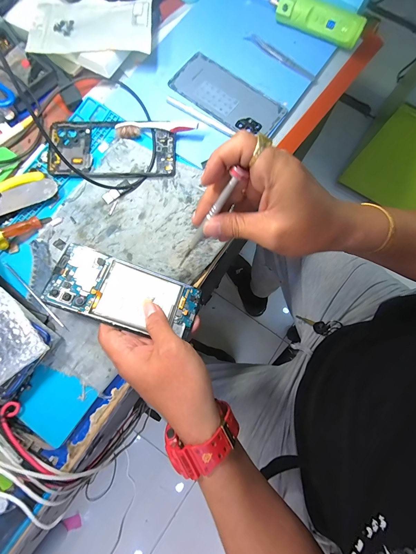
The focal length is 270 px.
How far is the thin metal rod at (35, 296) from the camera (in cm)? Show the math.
Edges: (5, 264), (64, 328)
Real span parallel to the image plane ≈ 10.1 cm
Span in the image = √((64 − 5)² + (328 − 264)²) = 87 px
Depth = focal length × real span / span in the image = 270 × 10.1 / 87 = 31.3 cm
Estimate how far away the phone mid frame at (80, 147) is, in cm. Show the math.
Edges: (48, 151), (175, 151)
Real span parallel to the image plane ≈ 16.2 cm
Span in the image = 175 − 48 = 127 px
Depth = focal length × real span / span in the image = 270 × 16.2 / 127 = 34.4 cm
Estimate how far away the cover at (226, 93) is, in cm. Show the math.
Edges: (179, 69), (274, 130)
Real span parallel to the image plane ≈ 15.3 cm
Span in the image = √((274 − 179)² + (130 − 69)²) = 113 px
Depth = focal length × real span / span in the image = 270 × 15.3 / 113 = 36.6 cm
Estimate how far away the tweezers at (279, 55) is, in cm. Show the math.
Edges: (248, 36), (313, 79)
Real span parallel to the image plane ≈ 10.9 cm
Span in the image = √((313 − 248)² + (79 − 36)²) = 78 px
Depth = focal length × real span / span in the image = 270 × 10.9 / 78 = 37.7 cm
